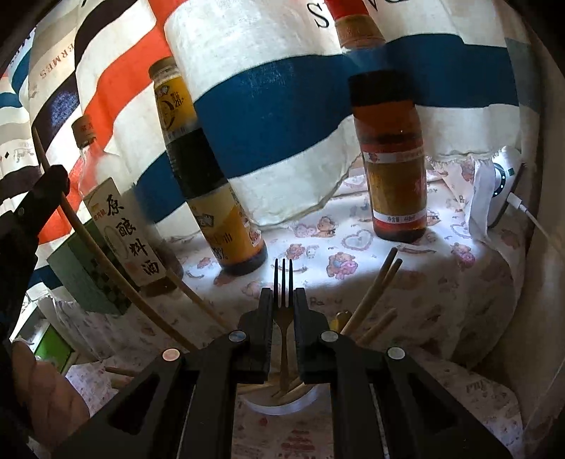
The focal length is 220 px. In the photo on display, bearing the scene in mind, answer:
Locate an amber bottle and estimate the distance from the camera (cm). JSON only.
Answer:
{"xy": [392, 152], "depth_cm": 15.4}

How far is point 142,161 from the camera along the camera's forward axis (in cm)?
20.0

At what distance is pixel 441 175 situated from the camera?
8.36 inches

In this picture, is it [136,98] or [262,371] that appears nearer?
[262,371]

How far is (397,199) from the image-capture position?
0.573 ft

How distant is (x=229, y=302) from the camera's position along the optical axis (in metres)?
0.21

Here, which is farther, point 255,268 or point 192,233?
point 192,233

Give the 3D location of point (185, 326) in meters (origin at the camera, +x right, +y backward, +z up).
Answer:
(-0.127, -0.247, -0.115)

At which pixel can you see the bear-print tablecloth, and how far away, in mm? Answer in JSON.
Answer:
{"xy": [406, 282], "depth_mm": 173}

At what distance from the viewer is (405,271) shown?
0.557ft

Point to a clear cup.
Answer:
[283,406]

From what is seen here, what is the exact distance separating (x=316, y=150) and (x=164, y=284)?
9.39 inches

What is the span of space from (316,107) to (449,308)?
239 millimetres

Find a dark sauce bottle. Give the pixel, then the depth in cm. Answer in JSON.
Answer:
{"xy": [212, 184], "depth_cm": 18.6}

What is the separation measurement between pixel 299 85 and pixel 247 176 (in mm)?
72

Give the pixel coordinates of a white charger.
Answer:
(501, 180)

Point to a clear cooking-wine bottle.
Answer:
[124,219]

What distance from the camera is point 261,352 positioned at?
0.07m

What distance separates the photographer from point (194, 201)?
0.633 feet

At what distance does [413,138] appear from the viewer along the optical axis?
145 mm

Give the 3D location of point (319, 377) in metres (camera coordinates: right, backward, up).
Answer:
(0.013, -0.066, -0.050)

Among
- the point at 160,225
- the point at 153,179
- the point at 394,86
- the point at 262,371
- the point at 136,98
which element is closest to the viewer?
the point at 262,371

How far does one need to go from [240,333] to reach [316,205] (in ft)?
0.35
